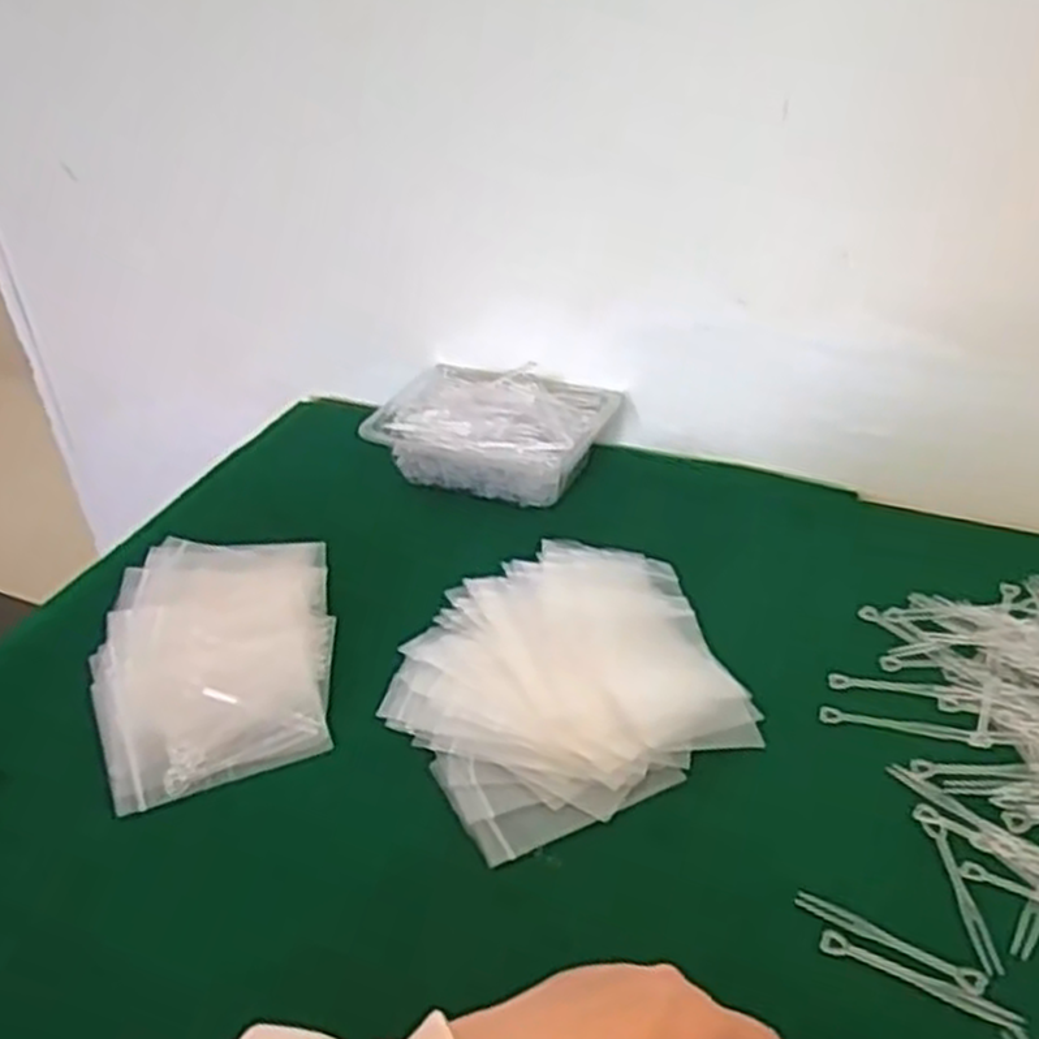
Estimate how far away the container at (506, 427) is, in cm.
82.7
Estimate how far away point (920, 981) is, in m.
0.47
